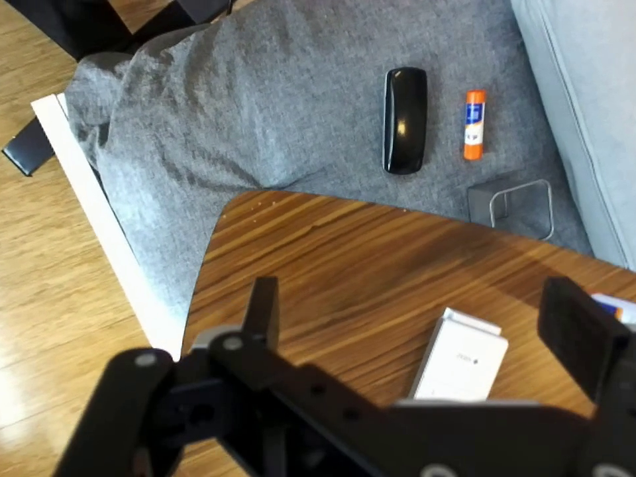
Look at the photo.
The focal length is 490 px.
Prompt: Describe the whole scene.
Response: A wooden table with a striped grain stands beside a seat covered in grey fabric, and a white box rests on the tabletop. A few small items lie on the fabric, including something shiny and black and something with orange ends. Black gripper parts reach in from the bottom, and a light wooden floor shows on the left.

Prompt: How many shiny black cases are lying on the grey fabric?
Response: There is one shiny black case on the grey fabric.

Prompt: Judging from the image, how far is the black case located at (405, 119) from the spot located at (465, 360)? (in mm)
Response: Approximately 511 mm.

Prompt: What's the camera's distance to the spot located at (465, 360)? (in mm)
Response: It's roughly 287 mm from the lens.

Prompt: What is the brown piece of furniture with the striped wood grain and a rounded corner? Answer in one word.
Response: Table

